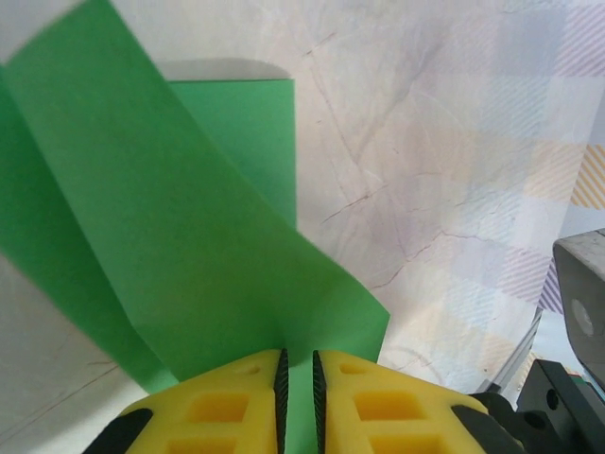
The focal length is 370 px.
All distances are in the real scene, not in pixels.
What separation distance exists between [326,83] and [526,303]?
19.05 inches

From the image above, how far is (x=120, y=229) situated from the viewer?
0.247 ft

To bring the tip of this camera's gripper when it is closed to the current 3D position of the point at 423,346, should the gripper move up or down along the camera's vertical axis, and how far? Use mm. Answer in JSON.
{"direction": "down", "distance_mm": 40}

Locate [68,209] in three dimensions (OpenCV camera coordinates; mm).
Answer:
(-43, -4, 70)

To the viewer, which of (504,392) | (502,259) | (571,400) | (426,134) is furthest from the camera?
(504,392)

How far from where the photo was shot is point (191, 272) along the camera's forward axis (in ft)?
0.271

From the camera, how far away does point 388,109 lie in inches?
5.32

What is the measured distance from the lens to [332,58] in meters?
0.108

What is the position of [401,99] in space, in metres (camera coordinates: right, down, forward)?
(0.039, -0.048, 0.139)

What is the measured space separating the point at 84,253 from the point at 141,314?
0.018 m

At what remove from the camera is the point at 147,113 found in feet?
0.232

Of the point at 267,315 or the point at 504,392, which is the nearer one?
the point at 267,315

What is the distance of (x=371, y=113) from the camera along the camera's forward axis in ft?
0.423

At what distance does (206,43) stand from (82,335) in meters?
0.068

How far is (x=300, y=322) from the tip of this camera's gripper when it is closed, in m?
0.011

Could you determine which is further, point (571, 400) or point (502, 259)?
point (502, 259)

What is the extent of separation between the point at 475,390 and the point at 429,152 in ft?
1.113

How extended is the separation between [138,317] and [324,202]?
0.067 metres

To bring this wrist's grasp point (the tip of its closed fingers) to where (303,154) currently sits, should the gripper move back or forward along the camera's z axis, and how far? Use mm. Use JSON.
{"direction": "forward", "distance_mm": 18}

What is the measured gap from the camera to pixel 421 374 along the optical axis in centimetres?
24.8

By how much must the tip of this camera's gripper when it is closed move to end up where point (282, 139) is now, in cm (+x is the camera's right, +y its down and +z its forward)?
(-0.5, -5.9, 0.9)

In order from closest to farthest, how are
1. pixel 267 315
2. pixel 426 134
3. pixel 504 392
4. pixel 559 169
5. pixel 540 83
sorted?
pixel 267 315
pixel 426 134
pixel 540 83
pixel 559 169
pixel 504 392

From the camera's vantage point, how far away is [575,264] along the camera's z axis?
9.5cm

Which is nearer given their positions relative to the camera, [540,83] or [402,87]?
[402,87]

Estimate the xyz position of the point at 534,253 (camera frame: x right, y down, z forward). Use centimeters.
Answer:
(26.9, 2.9, 41.7)

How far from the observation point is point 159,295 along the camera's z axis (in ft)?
0.271
